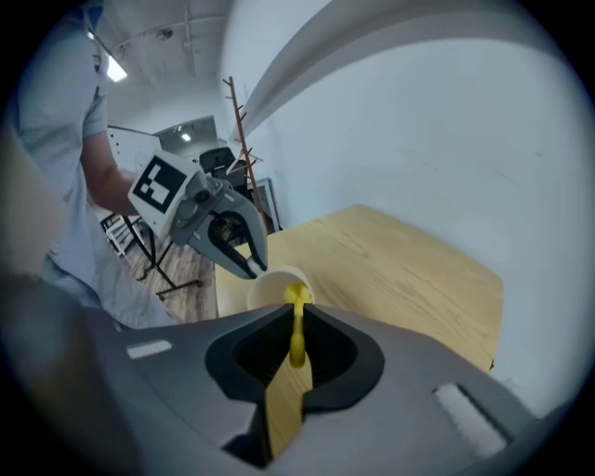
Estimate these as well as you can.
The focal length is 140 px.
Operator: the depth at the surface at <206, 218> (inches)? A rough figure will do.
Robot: Estimated at 6 in.
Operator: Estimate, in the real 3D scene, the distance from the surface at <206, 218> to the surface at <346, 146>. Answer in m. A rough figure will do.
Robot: Best guess: 0.58 m.
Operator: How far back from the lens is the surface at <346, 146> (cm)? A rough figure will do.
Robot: Approximately 51 cm.
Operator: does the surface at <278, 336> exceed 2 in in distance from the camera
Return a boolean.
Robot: true
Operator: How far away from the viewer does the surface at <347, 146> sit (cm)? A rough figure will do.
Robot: Approximately 50 cm.
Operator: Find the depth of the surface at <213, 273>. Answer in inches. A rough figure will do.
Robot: That's 58 in.
